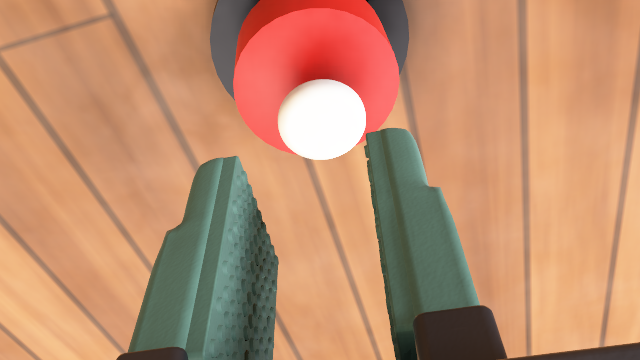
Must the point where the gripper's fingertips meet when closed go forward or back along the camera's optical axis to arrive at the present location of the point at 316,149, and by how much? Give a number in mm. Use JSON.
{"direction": "forward", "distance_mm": 62}

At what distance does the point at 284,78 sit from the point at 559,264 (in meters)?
0.265

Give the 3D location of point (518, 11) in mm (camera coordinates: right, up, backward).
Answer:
(94, 80, -249)

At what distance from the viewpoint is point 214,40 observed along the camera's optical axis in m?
0.233

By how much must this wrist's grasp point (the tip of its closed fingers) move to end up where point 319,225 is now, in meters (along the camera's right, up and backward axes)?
(0.000, -0.022, -0.195)

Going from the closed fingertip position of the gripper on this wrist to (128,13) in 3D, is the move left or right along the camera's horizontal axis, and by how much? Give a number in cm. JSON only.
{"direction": "left", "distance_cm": 8.5}

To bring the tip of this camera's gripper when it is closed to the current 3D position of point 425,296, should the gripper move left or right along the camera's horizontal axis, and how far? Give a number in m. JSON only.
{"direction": "right", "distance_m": 0.017}

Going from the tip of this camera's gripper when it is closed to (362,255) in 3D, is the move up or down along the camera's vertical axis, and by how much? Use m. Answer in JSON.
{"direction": "down", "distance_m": 0.044}

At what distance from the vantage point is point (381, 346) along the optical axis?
0.415 metres

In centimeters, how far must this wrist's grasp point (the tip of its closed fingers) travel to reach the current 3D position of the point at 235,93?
9.2

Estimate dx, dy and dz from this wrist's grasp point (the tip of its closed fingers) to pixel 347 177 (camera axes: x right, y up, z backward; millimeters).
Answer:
(17, 7, -173)

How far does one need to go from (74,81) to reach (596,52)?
25.8 cm

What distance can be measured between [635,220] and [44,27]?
361 mm

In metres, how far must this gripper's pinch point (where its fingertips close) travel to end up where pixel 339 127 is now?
0.063

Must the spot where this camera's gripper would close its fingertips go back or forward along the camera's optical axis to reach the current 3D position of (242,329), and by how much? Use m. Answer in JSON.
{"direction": "back", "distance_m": 0.029}

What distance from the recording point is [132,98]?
0.857 feet

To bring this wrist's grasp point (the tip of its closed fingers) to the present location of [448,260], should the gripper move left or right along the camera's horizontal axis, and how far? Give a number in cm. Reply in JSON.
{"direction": "right", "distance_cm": 2.1}

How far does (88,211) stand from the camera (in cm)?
30.5

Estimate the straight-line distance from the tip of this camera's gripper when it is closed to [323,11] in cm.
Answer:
8.8

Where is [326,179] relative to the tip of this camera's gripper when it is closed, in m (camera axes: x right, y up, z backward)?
(0.004, 0.006, -0.172)
